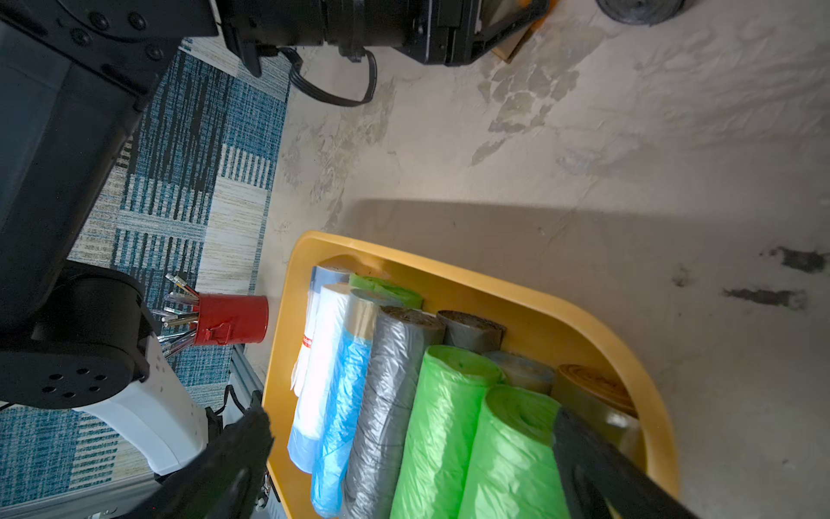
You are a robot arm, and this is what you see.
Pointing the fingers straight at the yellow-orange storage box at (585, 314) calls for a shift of 0.07 m to the right and 0.02 m up.
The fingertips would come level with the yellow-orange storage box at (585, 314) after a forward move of 0.03 m.
